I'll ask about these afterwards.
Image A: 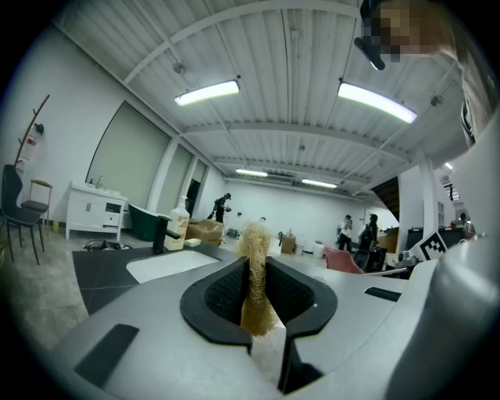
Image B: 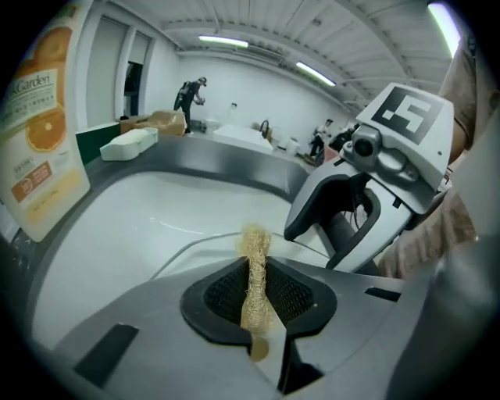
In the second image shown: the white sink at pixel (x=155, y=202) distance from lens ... 0.5 ft
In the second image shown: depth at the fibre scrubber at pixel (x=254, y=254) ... 0.3 ft
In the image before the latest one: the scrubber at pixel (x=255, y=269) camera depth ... 0.3 ft
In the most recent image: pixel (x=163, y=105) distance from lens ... 8.0 ft
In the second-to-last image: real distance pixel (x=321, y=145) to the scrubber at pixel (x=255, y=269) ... 10.4 ft
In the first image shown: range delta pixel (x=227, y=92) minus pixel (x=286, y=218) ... -11.3 ft
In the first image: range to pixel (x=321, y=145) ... 8.1 ft
